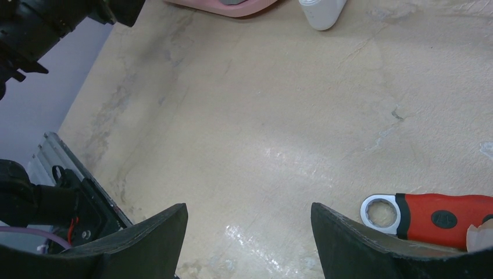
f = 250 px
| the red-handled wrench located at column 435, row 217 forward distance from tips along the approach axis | 0.3 inches |
